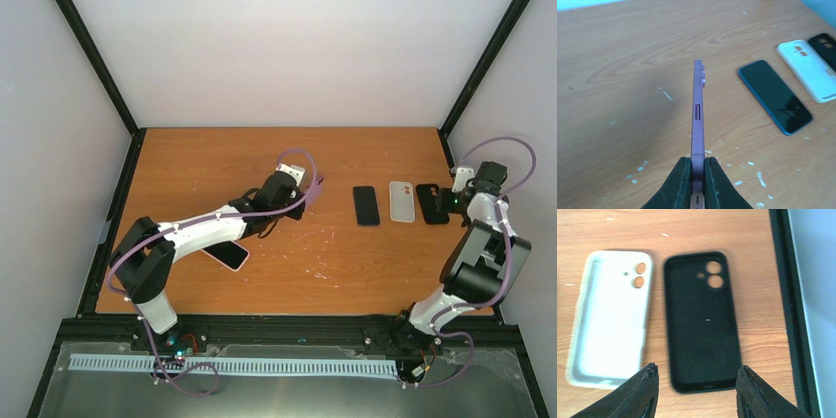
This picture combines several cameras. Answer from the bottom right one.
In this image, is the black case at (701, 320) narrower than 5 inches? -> Yep.
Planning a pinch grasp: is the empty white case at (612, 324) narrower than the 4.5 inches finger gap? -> Yep.
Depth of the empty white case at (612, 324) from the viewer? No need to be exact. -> 8 inches.
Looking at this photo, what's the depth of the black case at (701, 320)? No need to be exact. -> 8 inches.
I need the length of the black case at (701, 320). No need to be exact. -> 6 inches.
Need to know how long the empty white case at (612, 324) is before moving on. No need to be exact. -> 6 inches.
